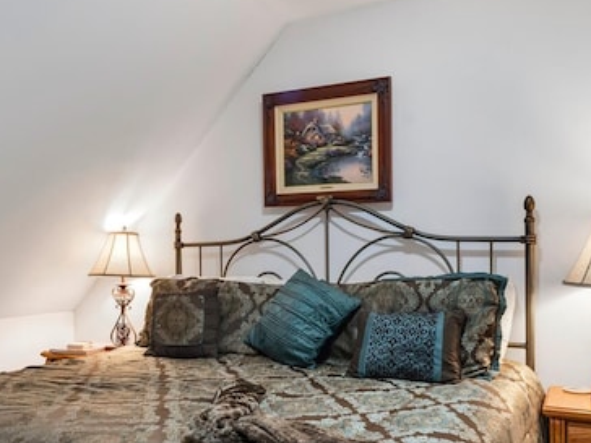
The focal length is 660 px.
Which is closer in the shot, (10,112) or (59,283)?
(10,112)

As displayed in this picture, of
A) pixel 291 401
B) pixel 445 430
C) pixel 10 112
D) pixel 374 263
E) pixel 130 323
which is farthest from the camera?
pixel 130 323

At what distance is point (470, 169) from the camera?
127 inches

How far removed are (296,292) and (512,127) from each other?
1.26m

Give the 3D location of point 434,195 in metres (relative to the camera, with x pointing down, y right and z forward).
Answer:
(-0.12, 0.67, 3.30)

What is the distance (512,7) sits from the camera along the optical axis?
3192 millimetres

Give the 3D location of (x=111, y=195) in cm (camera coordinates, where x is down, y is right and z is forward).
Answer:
(-15, -105, 369)

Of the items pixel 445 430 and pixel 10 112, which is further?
pixel 10 112

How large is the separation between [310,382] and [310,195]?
1.34 metres

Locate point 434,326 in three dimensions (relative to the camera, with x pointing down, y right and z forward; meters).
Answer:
(0.40, 0.52, 2.53)

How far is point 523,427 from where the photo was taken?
2.27 meters

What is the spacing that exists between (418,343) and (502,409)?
44 centimetres

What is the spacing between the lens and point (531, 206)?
3002mm

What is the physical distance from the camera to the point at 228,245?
150 inches

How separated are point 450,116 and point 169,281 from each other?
1.59 m

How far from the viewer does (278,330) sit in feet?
9.18

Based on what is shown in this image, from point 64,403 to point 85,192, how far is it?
1.75 meters

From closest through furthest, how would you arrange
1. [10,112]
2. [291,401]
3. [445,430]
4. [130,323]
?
[445,430] → [291,401] → [10,112] → [130,323]

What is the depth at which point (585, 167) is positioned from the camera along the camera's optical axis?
3.01 metres

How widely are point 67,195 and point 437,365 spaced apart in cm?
208

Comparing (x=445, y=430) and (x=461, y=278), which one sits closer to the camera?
(x=445, y=430)

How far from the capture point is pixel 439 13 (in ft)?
10.9

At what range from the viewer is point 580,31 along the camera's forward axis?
120 inches
